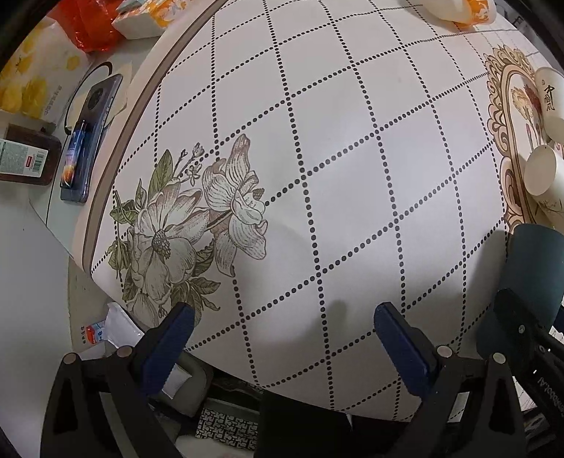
### For this image, determine the depth of the spot at pixel <313, 131>. I need it in centimetres.
14.4 cm from the camera.

### What distance separates the spot at pixel <360, 135> from the camera, in centimetres?
Approximately 13.9 cm.

### distance from camera to the spot at pixel <133, 395>, in centimetres?
4.2 cm.

### From this vantage point, how far off is the spot at pixel <279, 98>, in centimetres?
Depth: 14.7 cm.

### the depth at the spot at pixel <306, 55>, in centimetres?
The spot at pixel <306, 55> sits about 14.4 cm away.

### Estimate depth: the spot at pixel <472, 227>. I need it in centimetres.
Around 12.7 cm.

### the depth at the spot at pixel <384, 196>, in centimetres?
Roughly 13.7 cm from the viewpoint.

